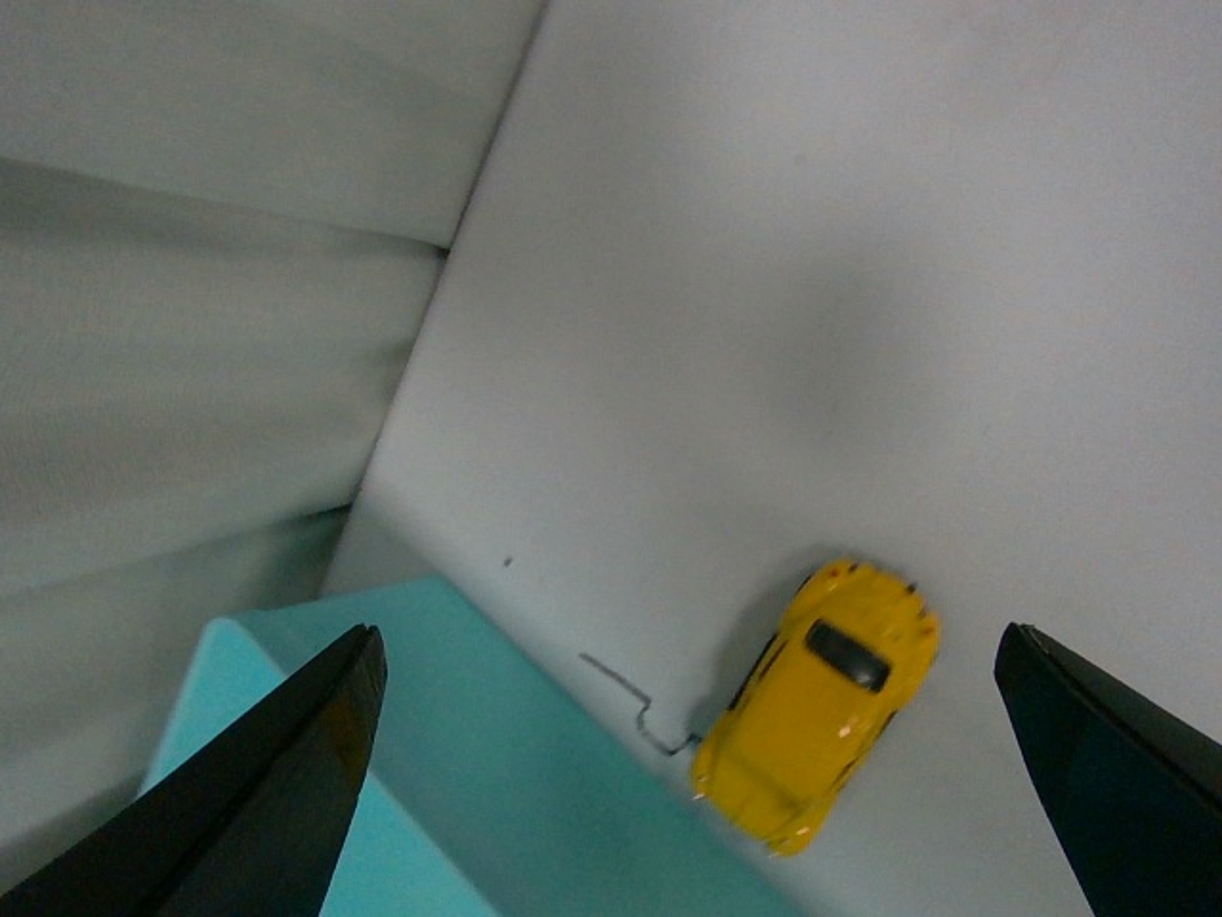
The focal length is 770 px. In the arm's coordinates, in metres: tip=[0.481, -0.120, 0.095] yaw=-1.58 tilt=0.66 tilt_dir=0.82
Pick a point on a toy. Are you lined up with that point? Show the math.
Toy: at (850, 654)
Spot straight below the gripper: (889, 498)
Offset right in the image ≈ -0.003 m
Offset up in the image ≈ -0.044 m
Image right, in the arm's axes = (cos(yaw), sin(yaw)) = (cos(-1.58), sin(-1.58)) = (-0.009, -1.000)
Image up, in the arm's axes = (-sin(yaw), cos(yaw)) = (1.000, -0.009)
Move = offset right · image right + offset up · image up = -0.003 · (-0.009, -1.000) + (-0.044) · (1.000, -0.009) = (-0.044, 0.003) m
Target = tip + move = (0.481, -0.120) + (-0.044, 0.003) = (0.437, -0.117) m
Distance to move = √((-0.044)² + 0.003²) = 0.044 m
Lined up (within 0.02 m)? 0.044 ≥ 0.02, so no
